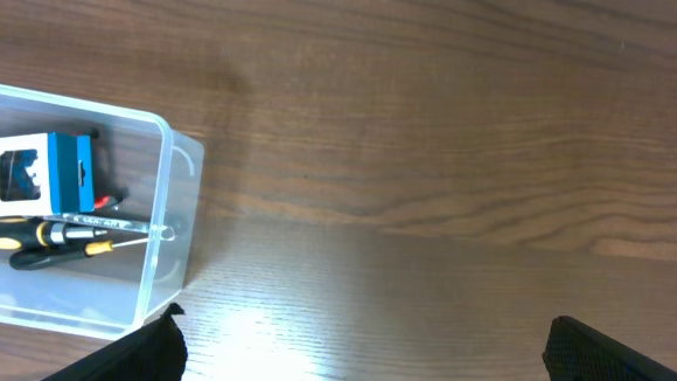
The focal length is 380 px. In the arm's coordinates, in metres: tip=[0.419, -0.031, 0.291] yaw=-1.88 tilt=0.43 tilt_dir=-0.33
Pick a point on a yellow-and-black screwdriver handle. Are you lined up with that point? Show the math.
Yellow-and-black screwdriver handle: pixel (19, 233)
Spot straight below the gripper: (360, 242)
Offset right in the image: about -0.334 m
Offset up in the image: about 0.009 m
Image right, in the arm's axes = (cos(yaw), sin(yaw)) = (cos(-1.88), sin(-1.88)) = (-0.304, -0.953)
Image up, in the arm's axes = (-sin(yaw), cos(yaw)) = (0.953, -0.304)
Move = offset right * image right + offset up * image up = -0.334 * (-0.304, -0.953) + 0.009 * (0.953, -0.304) = (0.110, 0.316) m
Goal = tip + move = (0.419, -0.031) + (0.110, 0.316) = (0.529, 0.285) m
Length of the move = sqrt(0.110^2 + 0.316^2) = 0.335 m
Lined up (within 0.02 m)? 0.335 >= 0.02, so no
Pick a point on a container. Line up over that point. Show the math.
Container: pixel (91, 297)
Spot straight below the gripper: (360, 242)
Offset right in the image: about -0.287 m
Offset up in the image: about -0.061 m
Image right, in the arm's axes = (cos(yaw), sin(yaw)) = (cos(-1.88), sin(-1.88)) = (-0.304, -0.953)
Image up, in the arm's axes = (-sin(yaw), cos(yaw)) = (0.953, -0.304)
Move = offset right * image right + offset up * image up = -0.287 * (-0.304, -0.953) + (-0.061) * (0.953, -0.304) = (0.029, 0.292) m
Goal = tip + move = (0.419, -0.031) + (0.029, 0.292) = (0.448, 0.261) m
Length of the move = sqrt(0.029^2 + 0.292^2) = 0.293 m
Lined up before moving (within 0.02 m)? 0.293 >= 0.02, so no
